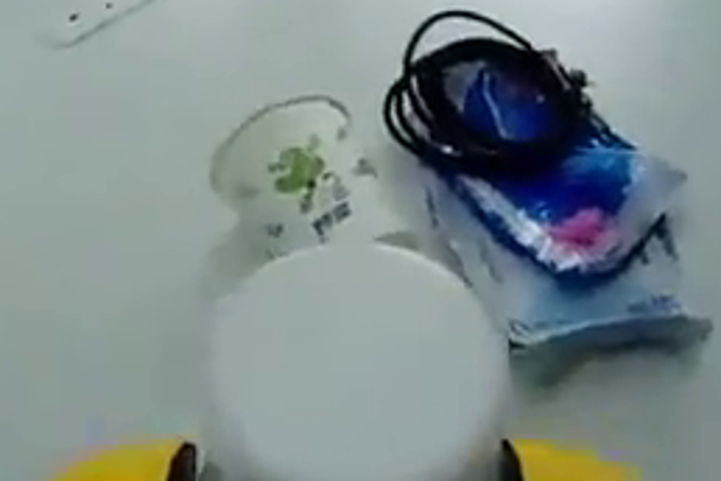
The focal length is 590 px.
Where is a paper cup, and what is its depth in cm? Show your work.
Position in the image: (294, 177)
Edge pixels: (240, 223), (368, 159)
Size in the image = sqrt((368 - 240)^2 + (223 - 159)^2) = 143 px
Real size: about 6.1 cm
Depth = focal length * real size / size in the image = 590 * 6.1 / 143 = 25.2 cm
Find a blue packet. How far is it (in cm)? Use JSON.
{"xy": [574, 219], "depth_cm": 27.4}
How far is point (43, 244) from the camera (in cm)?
28.6
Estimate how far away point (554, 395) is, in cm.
23.0
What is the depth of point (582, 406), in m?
0.23
